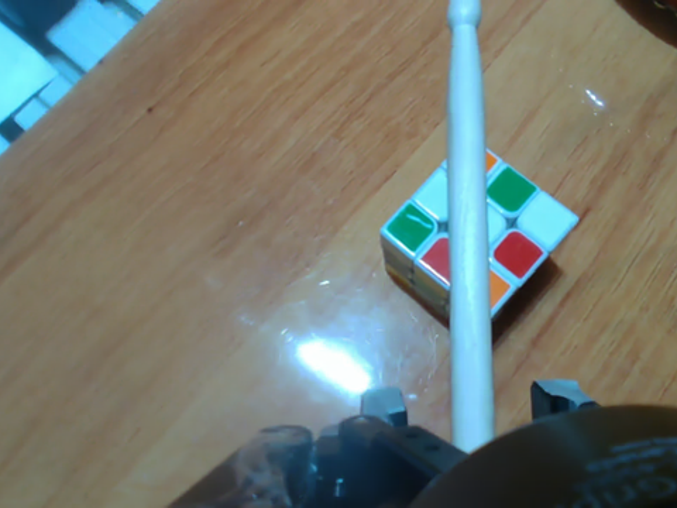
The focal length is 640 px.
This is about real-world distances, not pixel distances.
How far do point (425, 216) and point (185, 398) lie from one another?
138mm

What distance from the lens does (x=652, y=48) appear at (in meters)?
0.320

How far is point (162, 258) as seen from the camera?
12.30 inches

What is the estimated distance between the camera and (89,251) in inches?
12.48

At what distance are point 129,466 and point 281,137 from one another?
0.558 feet

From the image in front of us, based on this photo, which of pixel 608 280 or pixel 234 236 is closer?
pixel 608 280

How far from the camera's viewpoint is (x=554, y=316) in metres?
0.287

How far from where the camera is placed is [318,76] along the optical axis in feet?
1.094

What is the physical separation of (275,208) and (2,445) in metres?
0.164

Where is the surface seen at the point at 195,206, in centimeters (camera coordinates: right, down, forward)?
(-7.1, -2.3, 31.9)

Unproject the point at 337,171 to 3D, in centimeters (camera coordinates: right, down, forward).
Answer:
(0.0, -4.1, 31.7)

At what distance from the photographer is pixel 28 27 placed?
1.176 ft

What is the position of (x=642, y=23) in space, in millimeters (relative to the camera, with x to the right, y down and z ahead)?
(155, -118, 324)

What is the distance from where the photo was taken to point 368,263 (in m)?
0.302

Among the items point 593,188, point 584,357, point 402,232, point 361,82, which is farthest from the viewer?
point 361,82

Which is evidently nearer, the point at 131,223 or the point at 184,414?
the point at 184,414

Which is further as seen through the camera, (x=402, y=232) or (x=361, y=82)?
(x=361, y=82)

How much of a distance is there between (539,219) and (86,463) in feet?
0.725

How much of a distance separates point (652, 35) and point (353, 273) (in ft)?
0.638

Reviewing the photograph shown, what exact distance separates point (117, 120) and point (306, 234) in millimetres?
119

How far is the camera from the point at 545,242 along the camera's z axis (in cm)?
24.0

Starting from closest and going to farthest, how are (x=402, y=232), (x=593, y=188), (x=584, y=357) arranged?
1. (x=402, y=232)
2. (x=584, y=357)
3. (x=593, y=188)

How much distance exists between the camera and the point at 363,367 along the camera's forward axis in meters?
0.288
